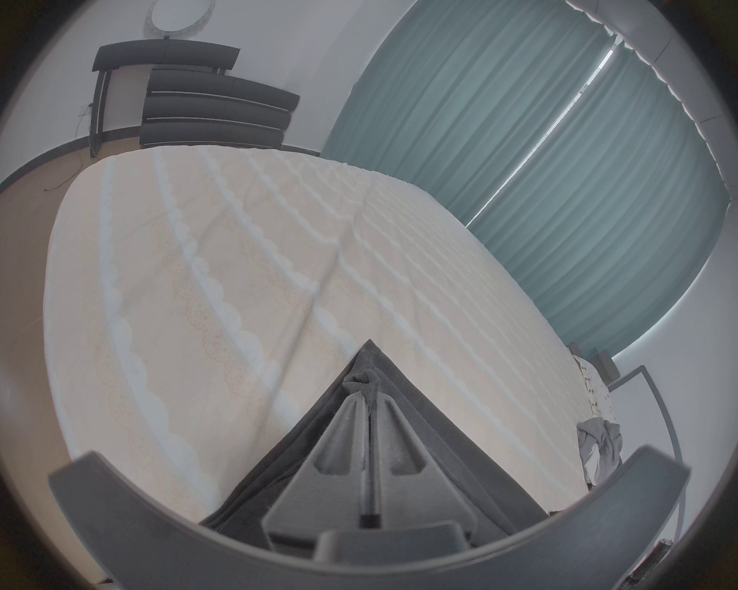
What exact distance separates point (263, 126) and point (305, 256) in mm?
1866

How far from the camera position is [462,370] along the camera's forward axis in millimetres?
237

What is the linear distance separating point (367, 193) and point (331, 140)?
193.9cm

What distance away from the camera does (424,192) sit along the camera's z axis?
113.6 centimetres

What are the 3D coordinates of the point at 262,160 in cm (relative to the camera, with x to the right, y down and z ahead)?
(-19.1, -24.4, 29.2)

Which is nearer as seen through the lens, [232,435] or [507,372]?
[232,435]

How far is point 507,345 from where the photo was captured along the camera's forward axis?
0.369 meters

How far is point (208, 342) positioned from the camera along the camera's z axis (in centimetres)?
11.0

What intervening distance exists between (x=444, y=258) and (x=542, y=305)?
1417 millimetres

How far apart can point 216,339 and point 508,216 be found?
1.668 metres

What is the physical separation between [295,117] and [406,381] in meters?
2.121

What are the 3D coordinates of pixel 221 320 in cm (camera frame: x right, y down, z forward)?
(-10.6, 1.8, 12.5)

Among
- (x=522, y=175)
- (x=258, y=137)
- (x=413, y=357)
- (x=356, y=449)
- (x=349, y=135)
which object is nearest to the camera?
(x=356, y=449)

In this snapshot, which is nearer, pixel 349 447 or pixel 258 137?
pixel 349 447

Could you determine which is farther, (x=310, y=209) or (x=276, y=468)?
(x=310, y=209)

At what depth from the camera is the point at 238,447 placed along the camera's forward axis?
0.281 ft

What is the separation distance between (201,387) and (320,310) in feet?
0.373

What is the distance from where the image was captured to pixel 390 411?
7.3 centimetres

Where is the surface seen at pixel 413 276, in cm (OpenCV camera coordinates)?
(7.4, -3.1, 31.8)

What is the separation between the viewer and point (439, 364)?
22.1 centimetres

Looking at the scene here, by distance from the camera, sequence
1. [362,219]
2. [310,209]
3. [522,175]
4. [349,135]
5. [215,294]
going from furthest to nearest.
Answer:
[349,135]
[522,175]
[362,219]
[310,209]
[215,294]

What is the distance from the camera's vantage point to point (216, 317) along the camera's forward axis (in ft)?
0.405

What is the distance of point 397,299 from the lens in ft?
0.831
